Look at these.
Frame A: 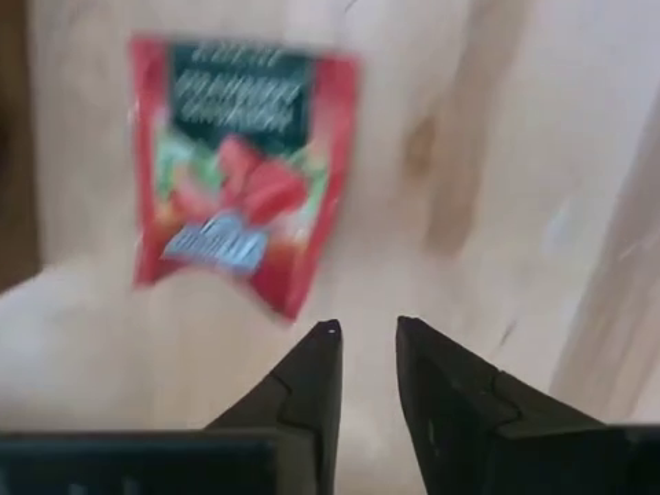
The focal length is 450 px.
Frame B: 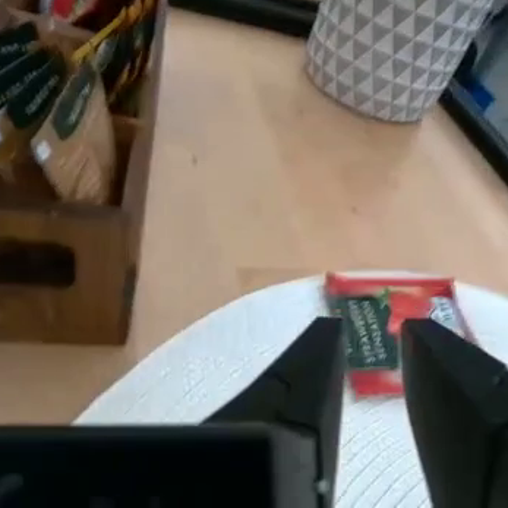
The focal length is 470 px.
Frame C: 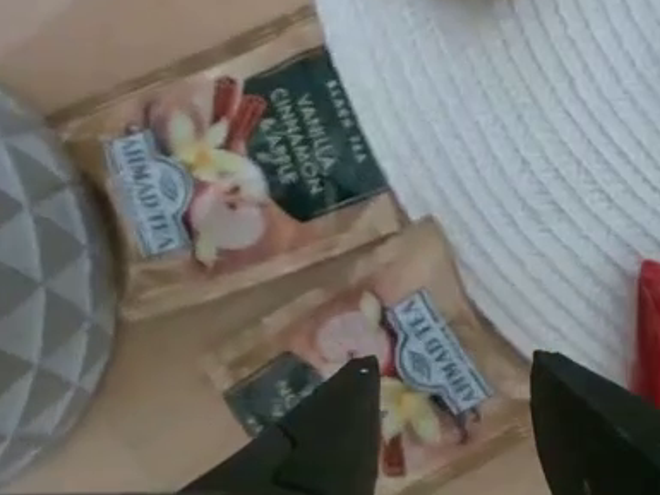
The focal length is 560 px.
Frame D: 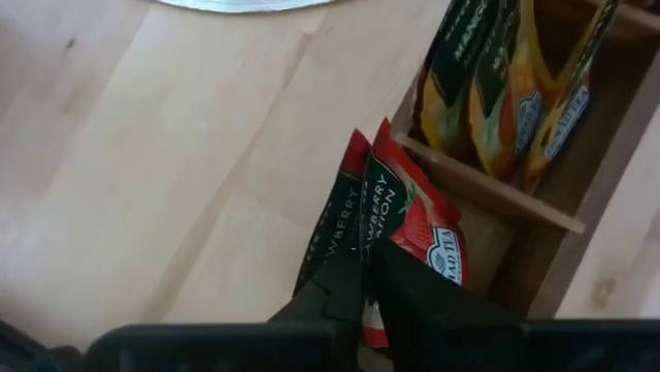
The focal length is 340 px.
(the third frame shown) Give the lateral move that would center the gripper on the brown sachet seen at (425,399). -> 3 mm left
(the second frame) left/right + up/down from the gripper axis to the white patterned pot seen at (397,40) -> 43 mm right, 78 mm up
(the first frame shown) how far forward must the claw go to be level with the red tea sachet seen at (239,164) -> approx. 37 mm
